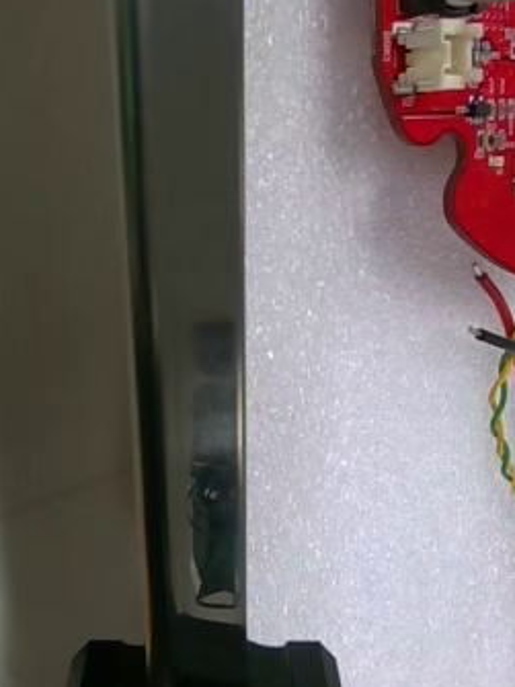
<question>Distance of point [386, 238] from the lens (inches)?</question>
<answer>About 5.3 inches from the camera.</answer>
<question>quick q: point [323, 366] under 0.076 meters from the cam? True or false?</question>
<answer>False</answer>
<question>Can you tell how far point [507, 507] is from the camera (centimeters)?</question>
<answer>It's roughly 18.6 centimeters from the lens.</answer>
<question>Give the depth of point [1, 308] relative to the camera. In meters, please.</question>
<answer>It's 0.097 meters away.</answer>
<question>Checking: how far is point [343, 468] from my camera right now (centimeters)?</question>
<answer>Looks like 14.7 centimeters.</answer>
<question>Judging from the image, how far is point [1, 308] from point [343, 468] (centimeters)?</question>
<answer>Straight line: 7.2 centimeters.</answer>
